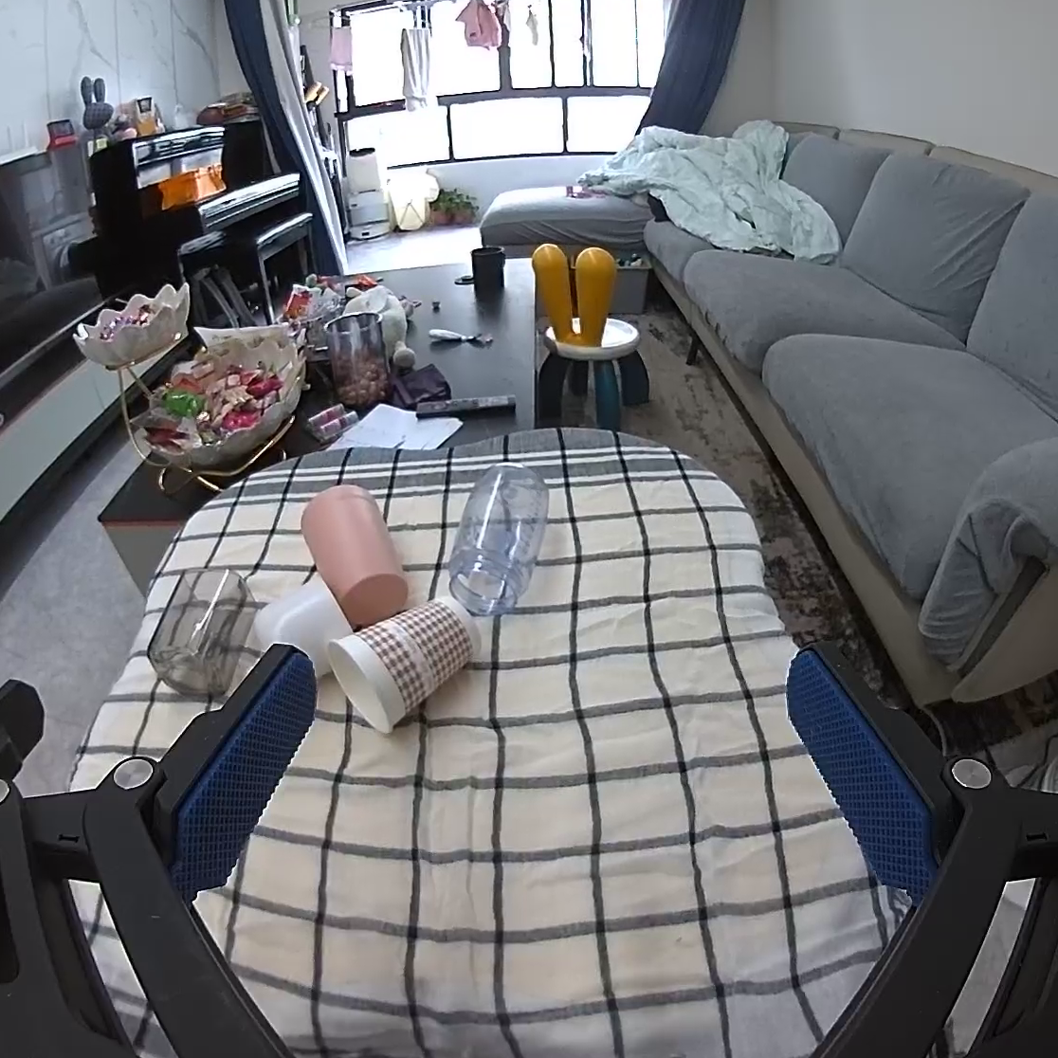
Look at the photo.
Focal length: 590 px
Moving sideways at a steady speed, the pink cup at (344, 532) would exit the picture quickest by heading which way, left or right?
Left
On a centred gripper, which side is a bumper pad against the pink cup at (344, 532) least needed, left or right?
Right
